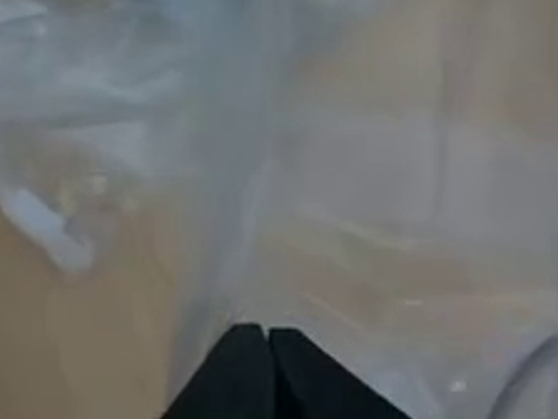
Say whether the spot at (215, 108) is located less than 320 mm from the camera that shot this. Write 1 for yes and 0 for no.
1

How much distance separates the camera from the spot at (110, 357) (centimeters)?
20 cm

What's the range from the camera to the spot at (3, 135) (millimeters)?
213 mm

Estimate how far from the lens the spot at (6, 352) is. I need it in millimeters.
190 mm

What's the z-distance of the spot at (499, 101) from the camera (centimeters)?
30 cm

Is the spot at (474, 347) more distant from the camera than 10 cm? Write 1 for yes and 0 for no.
1

